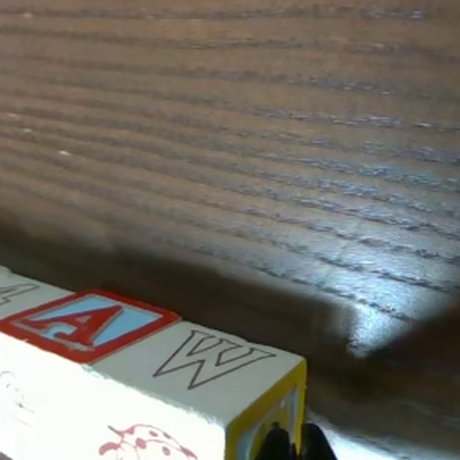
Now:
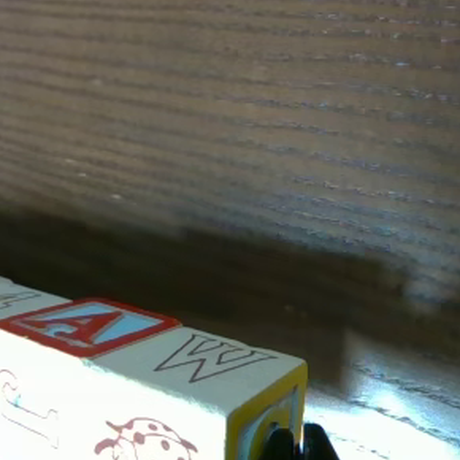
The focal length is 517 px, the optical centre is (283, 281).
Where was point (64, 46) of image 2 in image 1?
out of view
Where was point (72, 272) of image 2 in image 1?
[31, 243]
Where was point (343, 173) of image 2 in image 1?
[314, 99]
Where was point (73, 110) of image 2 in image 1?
[7, 53]
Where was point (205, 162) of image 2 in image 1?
[153, 101]
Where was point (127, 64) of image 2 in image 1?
out of view
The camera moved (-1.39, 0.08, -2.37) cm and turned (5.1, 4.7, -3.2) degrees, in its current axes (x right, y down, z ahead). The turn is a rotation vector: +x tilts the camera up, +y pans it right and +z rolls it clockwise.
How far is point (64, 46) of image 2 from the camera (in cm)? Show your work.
Match in image 1: out of view, so can't triangulate
Estimated depth ≈ 14.3 cm
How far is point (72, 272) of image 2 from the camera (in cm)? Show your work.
Match in image 1: (31, 243)
Lens distortion: small
Without the rotation = (31, 243) rotated by (-5.1, -4.7, 3.2) degrees = (-21, 273)
Shift in x = -21 - 72 = -93 px
Pixels from centre = -21 - 283 = -304 px
Depth = (focal length × move right - pixels from centre × move ahead) / shift = (517 × (-1.39) - (-304) × (-2.37)) / (-93) = (-718.63 - 720.48) / (-93) = -1439.11 / (-93) = 15.5 cm
